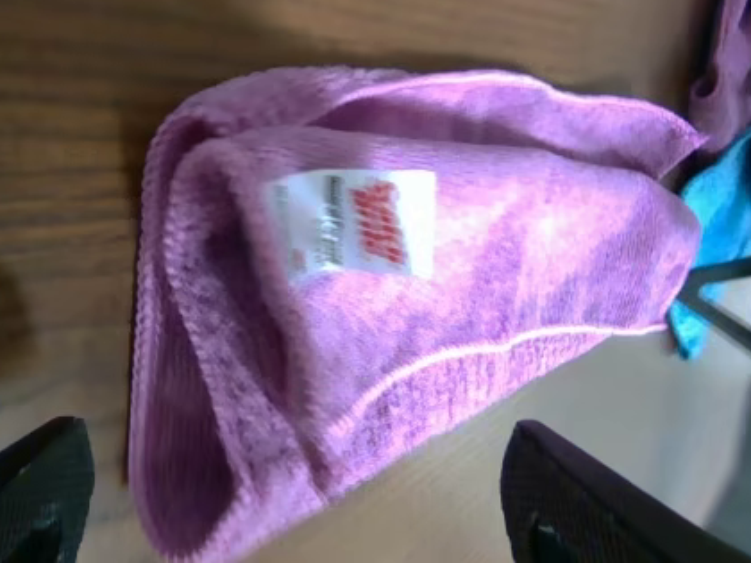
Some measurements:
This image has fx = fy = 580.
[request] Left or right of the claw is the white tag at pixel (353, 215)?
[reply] Right
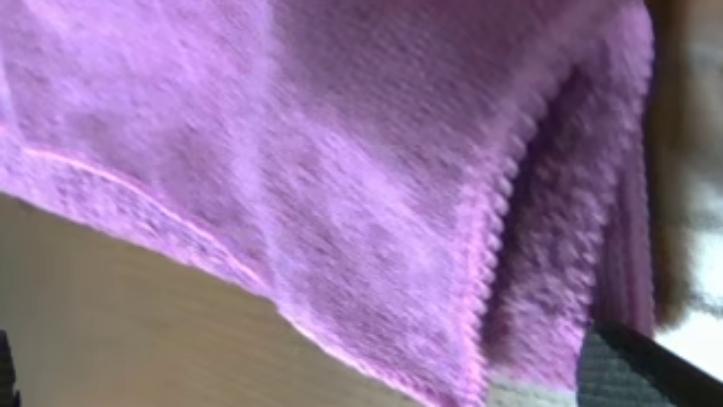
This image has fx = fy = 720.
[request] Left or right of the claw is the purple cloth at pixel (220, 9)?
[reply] Left
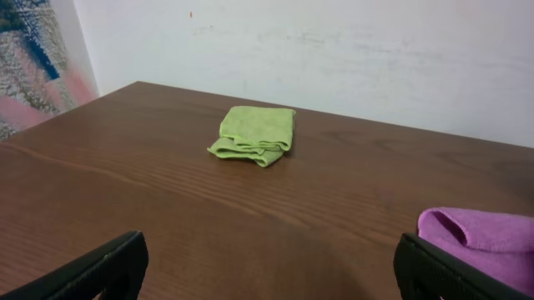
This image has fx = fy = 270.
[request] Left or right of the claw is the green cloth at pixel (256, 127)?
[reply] Left
